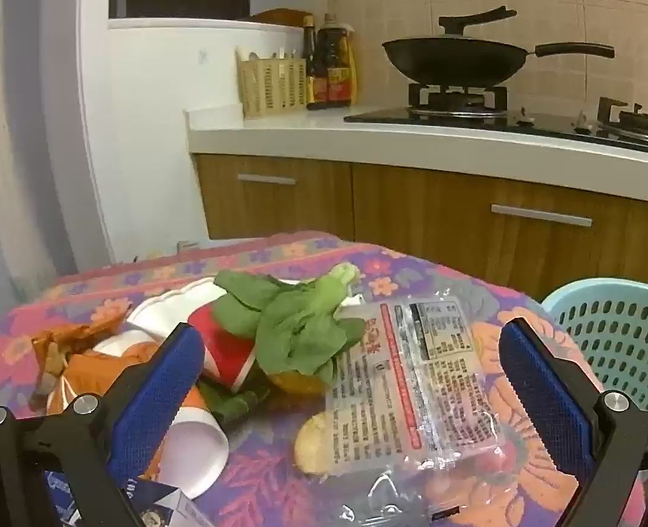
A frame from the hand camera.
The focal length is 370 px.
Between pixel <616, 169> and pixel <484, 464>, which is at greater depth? pixel <616, 169>
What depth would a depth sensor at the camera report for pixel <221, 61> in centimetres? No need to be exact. 76
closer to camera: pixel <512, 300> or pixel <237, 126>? pixel <512, 300>
